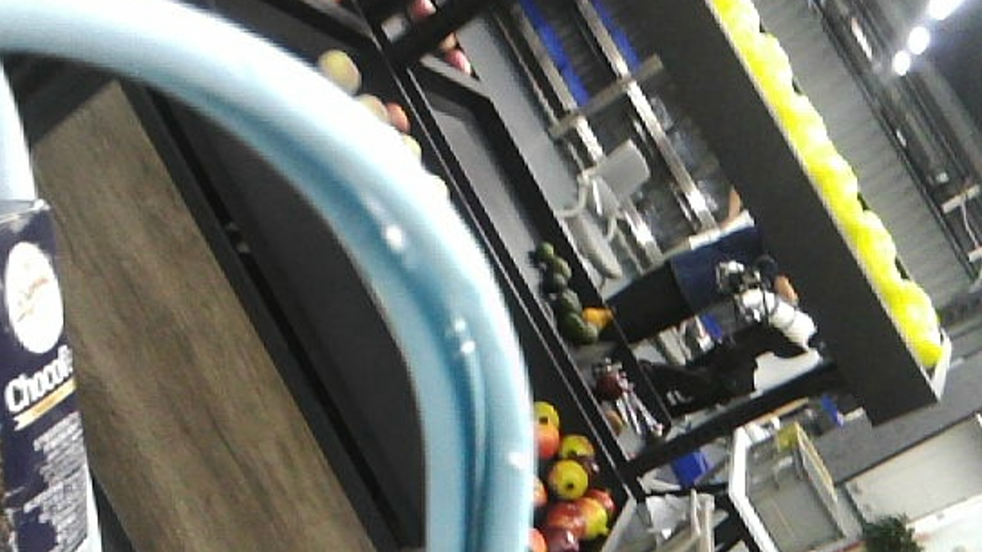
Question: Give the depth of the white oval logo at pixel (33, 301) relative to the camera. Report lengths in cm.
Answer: 19.6 centimetres

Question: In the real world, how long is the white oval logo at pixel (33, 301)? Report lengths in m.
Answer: 0.024 metres

